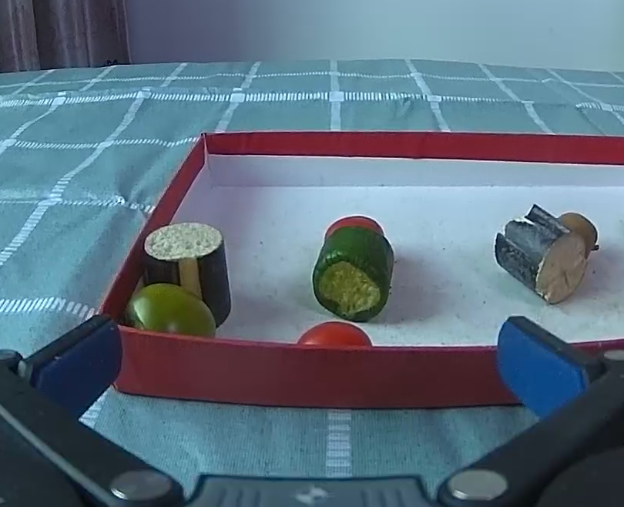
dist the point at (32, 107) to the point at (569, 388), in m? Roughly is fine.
0.54 m

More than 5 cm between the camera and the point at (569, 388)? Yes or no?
yes

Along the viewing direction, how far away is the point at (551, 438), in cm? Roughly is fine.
7 cm

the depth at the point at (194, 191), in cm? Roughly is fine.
32 cm

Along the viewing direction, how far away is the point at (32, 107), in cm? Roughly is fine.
50 cm

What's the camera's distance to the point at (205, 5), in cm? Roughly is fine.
119 cm

